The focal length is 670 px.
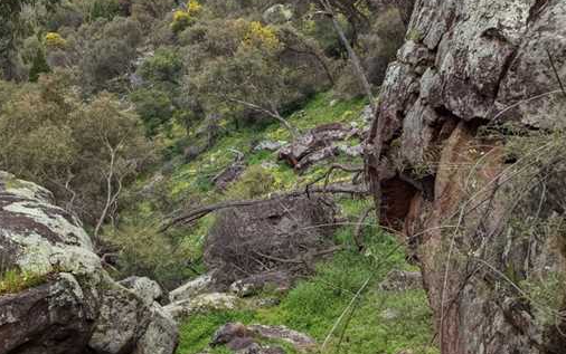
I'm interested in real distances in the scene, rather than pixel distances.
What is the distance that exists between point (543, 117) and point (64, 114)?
17742mm

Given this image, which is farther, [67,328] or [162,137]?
[162,137]

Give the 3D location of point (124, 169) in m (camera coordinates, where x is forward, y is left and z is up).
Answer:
(18.32, 4.41, 0.22)

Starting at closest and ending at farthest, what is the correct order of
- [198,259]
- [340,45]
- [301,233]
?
[301,233], [198,259], [340,45]

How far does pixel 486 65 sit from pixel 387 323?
20.1 ft

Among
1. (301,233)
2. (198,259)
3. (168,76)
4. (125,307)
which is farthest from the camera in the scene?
(168,76)

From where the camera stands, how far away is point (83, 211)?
17.3m

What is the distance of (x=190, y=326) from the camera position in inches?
446

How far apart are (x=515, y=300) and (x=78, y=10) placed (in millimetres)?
60484

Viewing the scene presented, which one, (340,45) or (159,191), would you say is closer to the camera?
(159,191)

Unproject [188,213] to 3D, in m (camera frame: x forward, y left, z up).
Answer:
(13.38, 1.91, -0.74)

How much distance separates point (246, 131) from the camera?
89.9 feet

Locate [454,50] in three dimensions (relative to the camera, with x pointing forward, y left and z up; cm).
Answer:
(478, -122, 91)

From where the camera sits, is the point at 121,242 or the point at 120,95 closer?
the point at 121,242

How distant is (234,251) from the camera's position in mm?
13380

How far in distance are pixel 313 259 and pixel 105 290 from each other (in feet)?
18.4

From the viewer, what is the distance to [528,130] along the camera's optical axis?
3540mm

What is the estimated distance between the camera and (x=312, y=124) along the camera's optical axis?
24155 mm

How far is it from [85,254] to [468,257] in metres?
4.57

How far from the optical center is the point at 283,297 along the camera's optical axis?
12.2m

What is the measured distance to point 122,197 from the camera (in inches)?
708

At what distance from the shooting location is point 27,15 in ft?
66.1

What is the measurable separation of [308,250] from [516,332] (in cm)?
931
